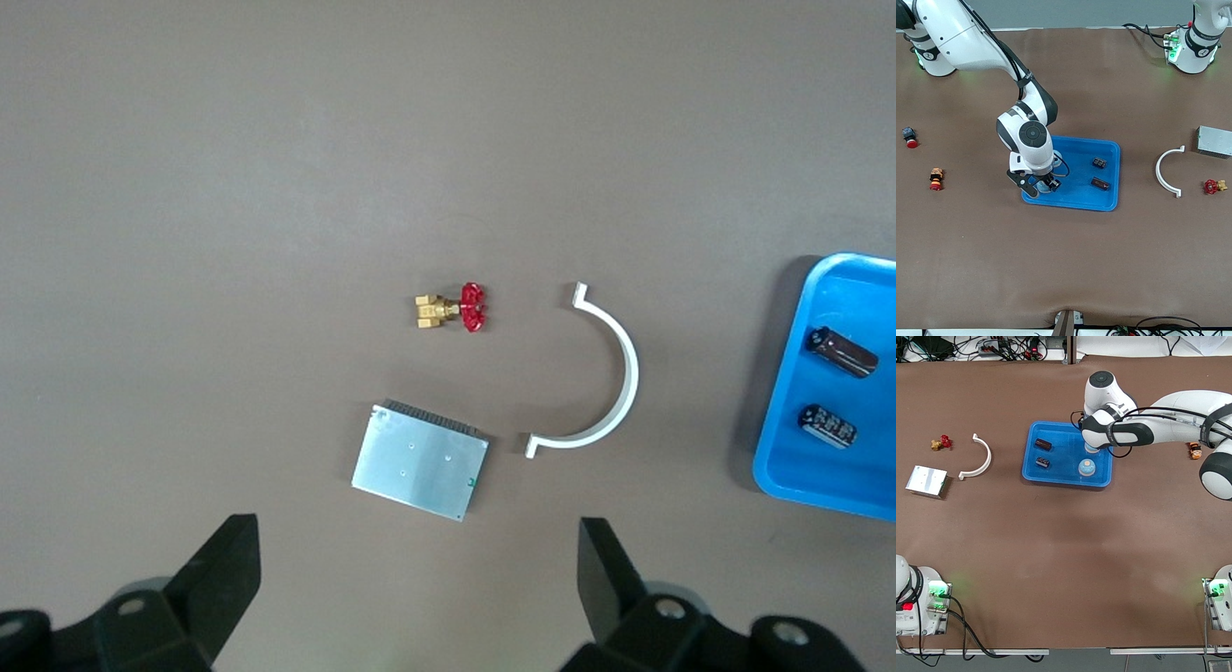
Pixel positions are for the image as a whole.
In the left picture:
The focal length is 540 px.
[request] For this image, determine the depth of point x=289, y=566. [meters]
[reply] 0.662
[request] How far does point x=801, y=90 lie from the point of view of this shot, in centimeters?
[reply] 54.2
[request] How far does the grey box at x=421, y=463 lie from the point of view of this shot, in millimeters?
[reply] 592
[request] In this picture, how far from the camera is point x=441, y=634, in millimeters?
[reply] 661
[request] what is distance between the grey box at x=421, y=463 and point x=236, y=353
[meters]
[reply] 0.250
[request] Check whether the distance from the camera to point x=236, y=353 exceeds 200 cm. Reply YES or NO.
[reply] NO.
